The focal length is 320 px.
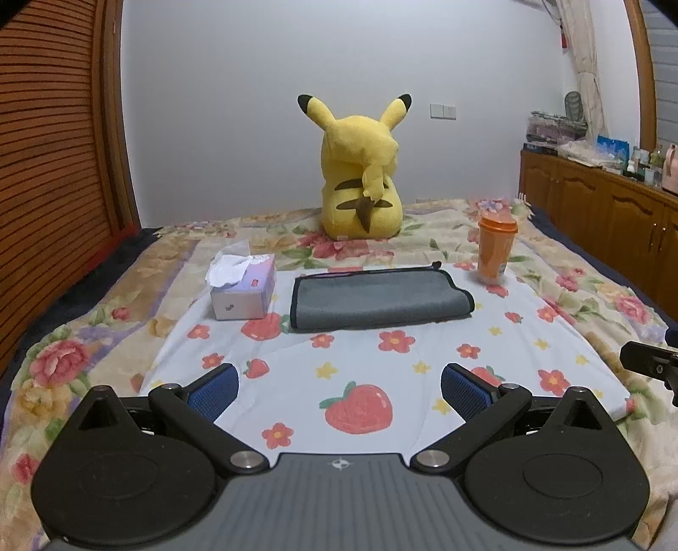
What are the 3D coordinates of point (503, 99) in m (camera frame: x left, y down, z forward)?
(-1.022, -1.231, 1.537)

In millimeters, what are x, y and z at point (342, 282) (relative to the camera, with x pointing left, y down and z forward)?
(0, -20, 595)

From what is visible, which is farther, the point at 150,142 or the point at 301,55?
the point at 150,142

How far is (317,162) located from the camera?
1699 millimetres

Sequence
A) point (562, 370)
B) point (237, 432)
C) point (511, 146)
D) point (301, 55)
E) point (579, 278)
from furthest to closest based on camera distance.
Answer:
point (511, 146) > point (301, 55) > point (579, 278) > point (562, 370) > point (237, 432)

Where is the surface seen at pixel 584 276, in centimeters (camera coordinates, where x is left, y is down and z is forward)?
(-62.8, -4.3, 64.3)

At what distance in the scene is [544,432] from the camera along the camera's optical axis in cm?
6.2

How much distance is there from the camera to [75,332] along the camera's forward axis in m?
0.415

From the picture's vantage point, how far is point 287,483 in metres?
0.052

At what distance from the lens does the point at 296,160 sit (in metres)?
1.686

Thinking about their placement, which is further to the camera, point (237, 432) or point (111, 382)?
point (111, 382)

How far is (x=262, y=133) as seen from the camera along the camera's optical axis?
5.216 feet

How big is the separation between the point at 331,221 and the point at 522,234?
632 millimetres

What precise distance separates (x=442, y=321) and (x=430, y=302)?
3.6 cm

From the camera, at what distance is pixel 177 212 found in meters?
1.753

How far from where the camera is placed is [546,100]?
4.952 ft

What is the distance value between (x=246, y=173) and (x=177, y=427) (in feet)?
6.081

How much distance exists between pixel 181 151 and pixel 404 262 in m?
1.589

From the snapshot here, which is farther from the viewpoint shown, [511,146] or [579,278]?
[511,146]

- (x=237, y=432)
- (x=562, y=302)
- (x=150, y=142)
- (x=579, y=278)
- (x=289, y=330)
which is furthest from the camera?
(x=150, y=142)

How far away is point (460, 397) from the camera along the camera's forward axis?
0.118 meters

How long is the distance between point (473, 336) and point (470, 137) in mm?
1707

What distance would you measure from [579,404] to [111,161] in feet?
3.647
